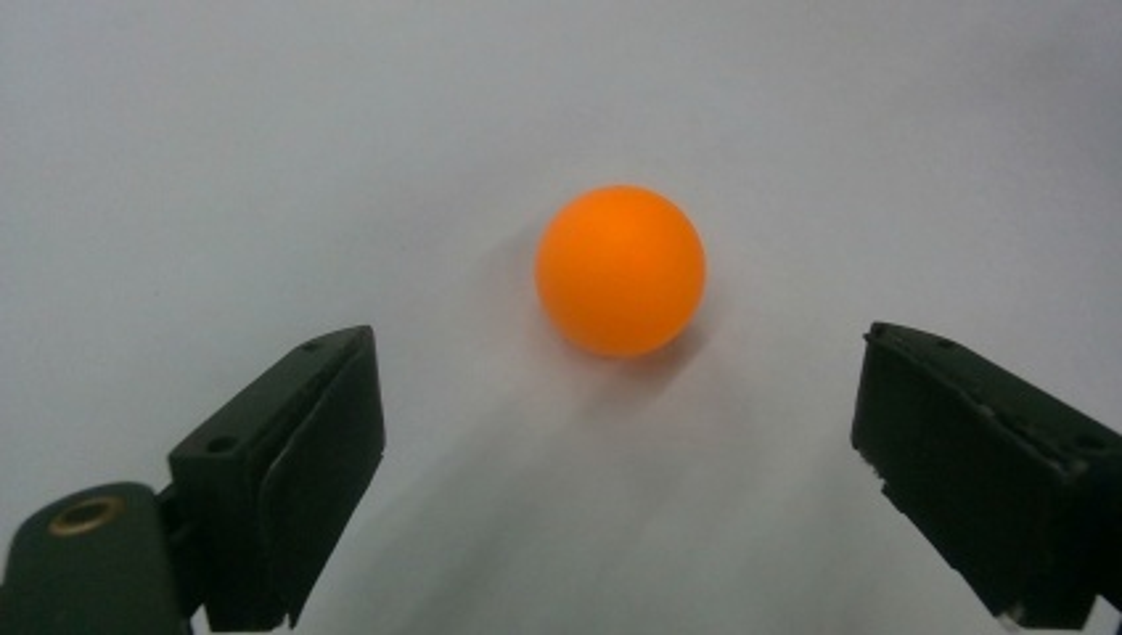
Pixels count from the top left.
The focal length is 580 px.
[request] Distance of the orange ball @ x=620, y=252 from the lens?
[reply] 120 mm.
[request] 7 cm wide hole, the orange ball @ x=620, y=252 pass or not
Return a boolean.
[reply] True
